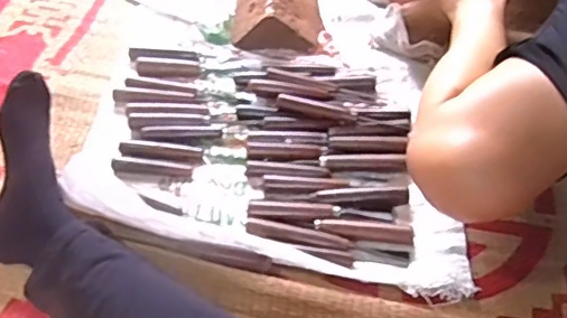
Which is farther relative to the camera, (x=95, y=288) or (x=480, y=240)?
(x=480, y=240)

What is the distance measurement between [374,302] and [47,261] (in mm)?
343

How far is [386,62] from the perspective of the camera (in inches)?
36.05

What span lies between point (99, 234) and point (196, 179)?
0.149 meters

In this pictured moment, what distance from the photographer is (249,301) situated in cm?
67.9

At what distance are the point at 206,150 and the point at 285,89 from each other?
13.7 cm

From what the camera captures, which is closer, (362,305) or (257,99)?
(362,305)

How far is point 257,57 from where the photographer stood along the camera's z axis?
92.3 cm

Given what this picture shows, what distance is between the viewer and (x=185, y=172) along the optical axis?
796mm

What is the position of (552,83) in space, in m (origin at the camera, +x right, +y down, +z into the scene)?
(0.264, -0.074, 0.598)

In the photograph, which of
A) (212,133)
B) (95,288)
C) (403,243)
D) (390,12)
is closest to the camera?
(95,288)

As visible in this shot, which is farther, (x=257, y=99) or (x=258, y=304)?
(x=257, y=99)

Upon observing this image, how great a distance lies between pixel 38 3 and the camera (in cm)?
101.6

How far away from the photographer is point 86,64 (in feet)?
3.033

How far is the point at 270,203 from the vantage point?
74.7 centimetres

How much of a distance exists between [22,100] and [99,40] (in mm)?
290

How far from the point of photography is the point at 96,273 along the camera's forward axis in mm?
640

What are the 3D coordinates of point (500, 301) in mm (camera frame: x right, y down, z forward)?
(235, 153, 685)

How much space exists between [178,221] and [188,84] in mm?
247

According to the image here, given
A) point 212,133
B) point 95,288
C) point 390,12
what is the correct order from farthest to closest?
point 390,12
point 212,133
point 95,288

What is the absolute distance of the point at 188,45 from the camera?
944mm

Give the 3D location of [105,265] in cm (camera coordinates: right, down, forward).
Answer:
(-17.8, 10.6, 64.8)

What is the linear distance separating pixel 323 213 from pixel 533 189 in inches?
10.06
